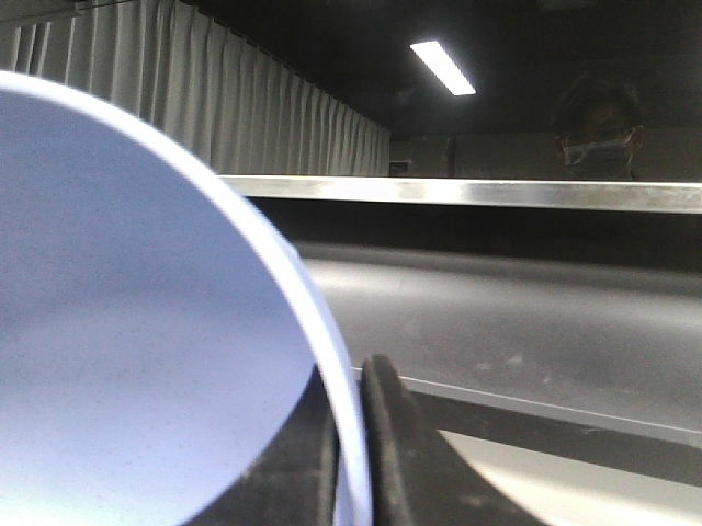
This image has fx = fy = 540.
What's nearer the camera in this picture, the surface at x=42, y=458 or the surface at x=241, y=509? the surface at x=241, y=509
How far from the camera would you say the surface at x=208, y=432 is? 14.9cm
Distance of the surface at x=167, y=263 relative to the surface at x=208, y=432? 4.8cm
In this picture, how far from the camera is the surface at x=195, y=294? 14.5cm
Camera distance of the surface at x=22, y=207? 13.8cm
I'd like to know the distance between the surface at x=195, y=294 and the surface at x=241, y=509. 8.8cm
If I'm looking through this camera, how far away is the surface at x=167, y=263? 14.4cm
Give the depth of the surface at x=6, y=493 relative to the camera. 15.2cm
